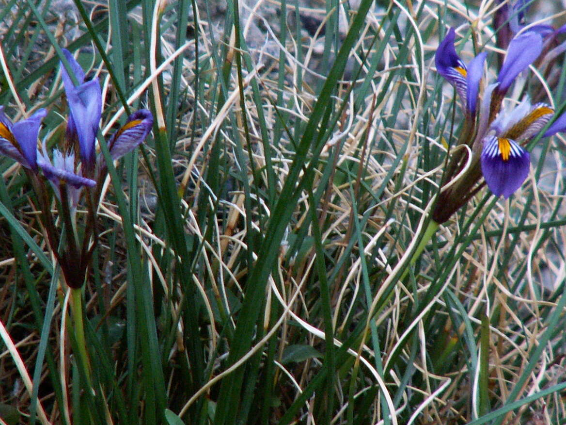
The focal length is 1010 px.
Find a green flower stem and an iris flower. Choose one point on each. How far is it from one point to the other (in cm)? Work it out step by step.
Green flower stem: at (406, 263), depth ≈ 43.3 cm
Iris flower: at (489, 103), depth ≈ 41.1 cm
Gap across the image ≈ 7.3 cm
Depth gap = 43.3 - 41.1 = 2.2 cm
Distance = sqrt(gap across the image^2 + depth gap^2) = sqrt(7.3^2 + 2.2^2) = 7.6 cm
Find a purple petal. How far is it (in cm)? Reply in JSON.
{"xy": [81, 109], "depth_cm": 36.9}
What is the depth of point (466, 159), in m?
0.41
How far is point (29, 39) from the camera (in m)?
0.55
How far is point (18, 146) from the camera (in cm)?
37.2
